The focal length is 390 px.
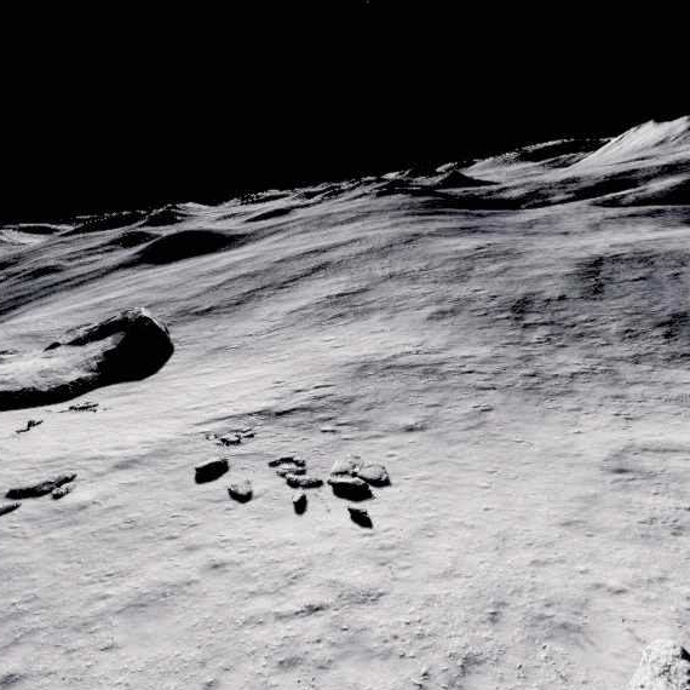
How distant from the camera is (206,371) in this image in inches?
1322

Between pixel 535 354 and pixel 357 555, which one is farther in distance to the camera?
pixel 535 354

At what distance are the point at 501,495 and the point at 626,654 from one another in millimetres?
5691

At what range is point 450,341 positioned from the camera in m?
31.7

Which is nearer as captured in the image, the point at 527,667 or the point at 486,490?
the point at 527,667

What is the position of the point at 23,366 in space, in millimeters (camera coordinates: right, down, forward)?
(-30007, 1983, 35033)

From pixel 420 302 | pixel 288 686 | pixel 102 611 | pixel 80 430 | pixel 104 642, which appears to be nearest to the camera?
pixel 288 686

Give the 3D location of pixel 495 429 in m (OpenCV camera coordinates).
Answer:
(6.99, 3.93, 18.20)

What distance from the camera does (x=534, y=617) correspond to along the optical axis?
825 cm

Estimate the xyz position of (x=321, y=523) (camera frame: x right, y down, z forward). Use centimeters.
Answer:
(-73, 544, 1163)

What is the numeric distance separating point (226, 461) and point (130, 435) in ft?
23.4

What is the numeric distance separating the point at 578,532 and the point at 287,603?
8372 millimetres

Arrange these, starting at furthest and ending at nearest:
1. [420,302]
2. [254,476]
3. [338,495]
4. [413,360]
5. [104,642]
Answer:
[420,302]
[413,360]
[254,476]
[338,495]
[104,642]

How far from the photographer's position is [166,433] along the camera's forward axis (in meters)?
19.3

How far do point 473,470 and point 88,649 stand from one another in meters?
12.5

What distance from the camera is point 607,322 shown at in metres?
33.3

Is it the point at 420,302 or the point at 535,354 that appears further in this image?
the point at 420,302

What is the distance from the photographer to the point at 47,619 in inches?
329

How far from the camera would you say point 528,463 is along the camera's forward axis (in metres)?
15.3

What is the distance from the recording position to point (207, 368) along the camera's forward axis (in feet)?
113

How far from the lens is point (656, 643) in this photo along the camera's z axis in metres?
5.07

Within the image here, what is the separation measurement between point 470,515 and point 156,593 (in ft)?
29.3

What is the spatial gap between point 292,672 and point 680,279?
162 ft
